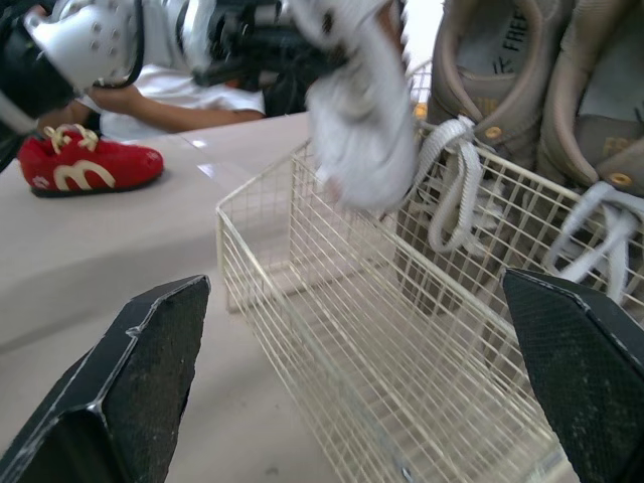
(1) Of pixel 548,280 and pixel 113,251, which lies nearer to the camera? Reply in plain English.
Solution: The nearer one is pixel 548,280.
(2) What's the distance to pixel 623,119 from the camera position? A rough figure will do. Reply in plain English.
Solution: I'd estimate 20 cm.
(3) Camera distance of pixel 603,400? A rough figure will do. Reply in plain English.
Solution: Approximately 6 cm.
(4) Estimate, in the real 3D scene, the distance from pixel 229,171 to pixel 603,400. A rough figure will do. Reply in plain English.
Solution: Somewhere around 55 cm.
